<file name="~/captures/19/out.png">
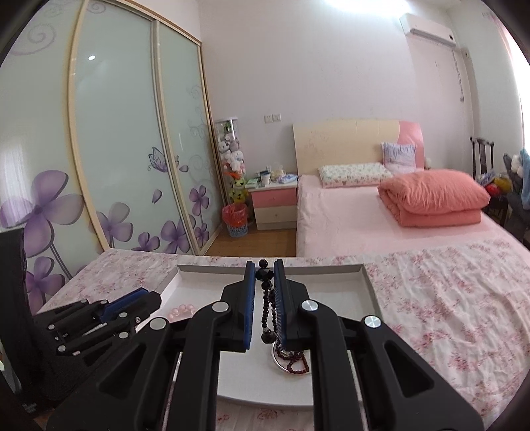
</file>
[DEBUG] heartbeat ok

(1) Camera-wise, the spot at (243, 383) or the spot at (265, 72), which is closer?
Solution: Going with the spot at (243, 383).
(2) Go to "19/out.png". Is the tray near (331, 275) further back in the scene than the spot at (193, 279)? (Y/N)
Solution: N
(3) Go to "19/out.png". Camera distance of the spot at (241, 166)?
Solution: Somewhere near 206.6 cm.
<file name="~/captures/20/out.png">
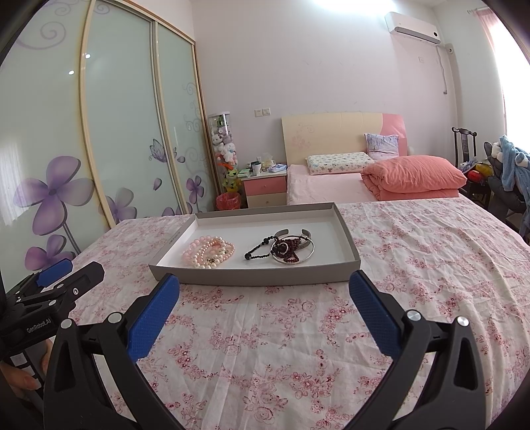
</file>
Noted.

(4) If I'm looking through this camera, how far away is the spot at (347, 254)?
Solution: It's 30.0 cm away.
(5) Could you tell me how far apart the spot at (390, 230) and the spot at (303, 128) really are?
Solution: roughly 196.5 cm
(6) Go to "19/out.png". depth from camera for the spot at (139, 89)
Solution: Approximately 100.7 cm.
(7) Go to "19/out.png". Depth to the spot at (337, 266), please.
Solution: That's 29.0 cm.
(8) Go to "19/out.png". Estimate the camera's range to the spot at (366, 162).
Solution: Maybe 188.4 cm.
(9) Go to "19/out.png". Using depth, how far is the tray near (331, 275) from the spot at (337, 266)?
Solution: approx 1.8 cm
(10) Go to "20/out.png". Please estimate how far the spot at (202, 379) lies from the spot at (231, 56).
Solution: Best guess: 262.3 cm.
